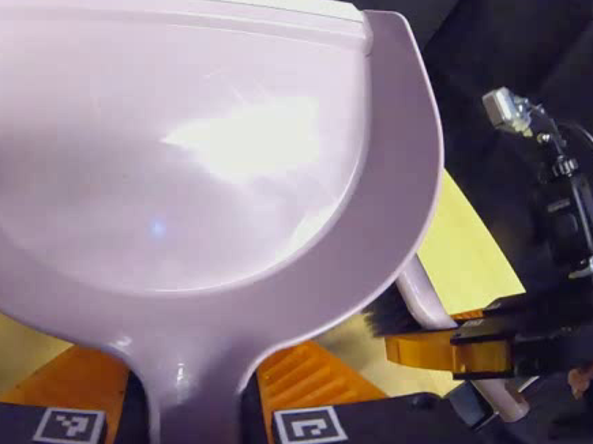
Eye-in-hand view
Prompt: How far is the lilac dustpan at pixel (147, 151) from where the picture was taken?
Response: 0.145m

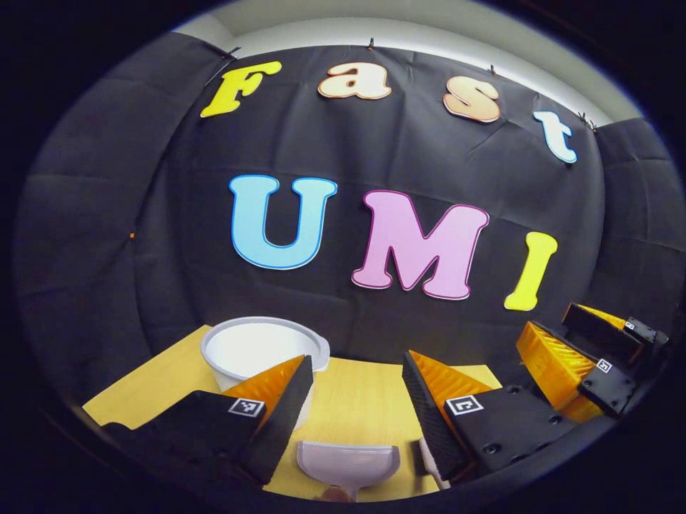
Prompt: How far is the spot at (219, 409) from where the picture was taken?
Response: 0.057m

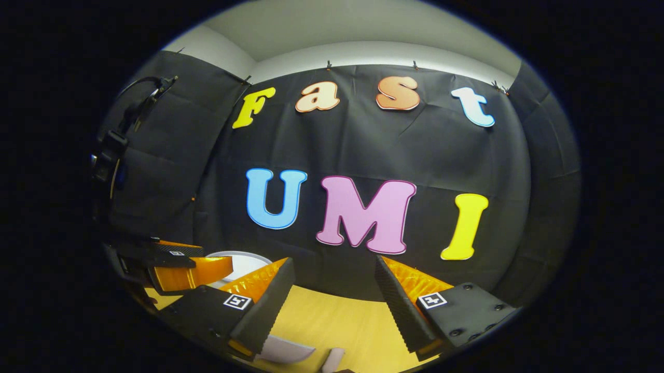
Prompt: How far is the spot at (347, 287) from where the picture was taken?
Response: 0.378m

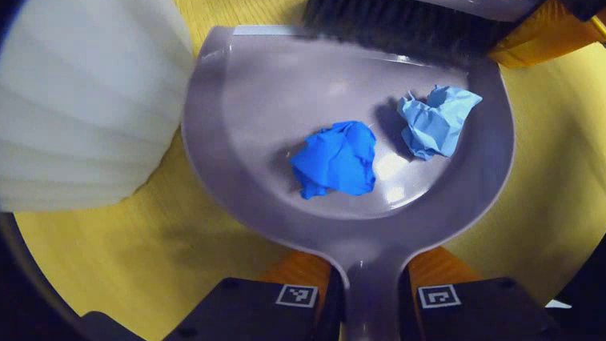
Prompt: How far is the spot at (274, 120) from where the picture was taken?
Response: 0.149m

